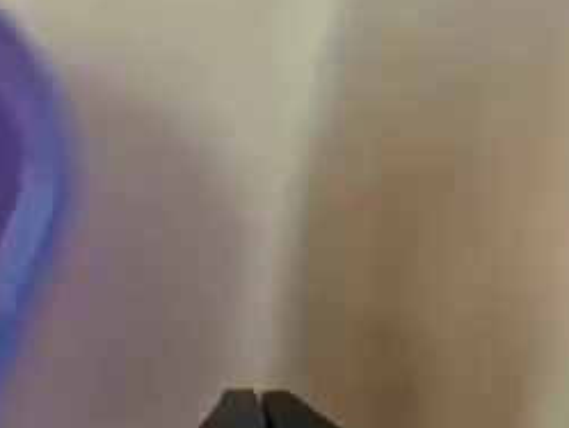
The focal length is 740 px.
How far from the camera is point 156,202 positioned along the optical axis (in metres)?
0.122

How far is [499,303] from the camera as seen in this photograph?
123mm

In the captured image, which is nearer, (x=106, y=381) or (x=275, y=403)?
(x=275, y=403)

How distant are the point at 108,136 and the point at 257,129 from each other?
0.080 feet

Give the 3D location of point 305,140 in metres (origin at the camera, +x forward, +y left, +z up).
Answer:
(0.123, -0.003, 0.012)

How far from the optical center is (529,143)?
0.124 meters

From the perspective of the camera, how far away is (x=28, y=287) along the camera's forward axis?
11.9 cm

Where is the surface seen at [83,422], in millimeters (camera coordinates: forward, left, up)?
(120, 34, -35)

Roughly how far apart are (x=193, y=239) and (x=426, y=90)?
4.4cm

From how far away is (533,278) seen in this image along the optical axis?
0.404 ft

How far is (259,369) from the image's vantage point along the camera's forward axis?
122 millimetres

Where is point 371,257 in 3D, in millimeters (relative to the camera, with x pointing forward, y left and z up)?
(123, -14, -7)

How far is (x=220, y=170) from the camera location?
0.402 ft

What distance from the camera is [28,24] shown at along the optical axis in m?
0.123

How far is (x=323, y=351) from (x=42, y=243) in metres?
0.050

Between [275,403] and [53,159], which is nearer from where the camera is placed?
[275,403]

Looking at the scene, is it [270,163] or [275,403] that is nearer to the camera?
[275,403]

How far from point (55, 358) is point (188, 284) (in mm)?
26

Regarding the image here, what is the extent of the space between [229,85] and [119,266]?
0.035m

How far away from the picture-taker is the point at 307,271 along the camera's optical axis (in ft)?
0.402

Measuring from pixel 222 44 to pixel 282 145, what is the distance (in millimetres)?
19
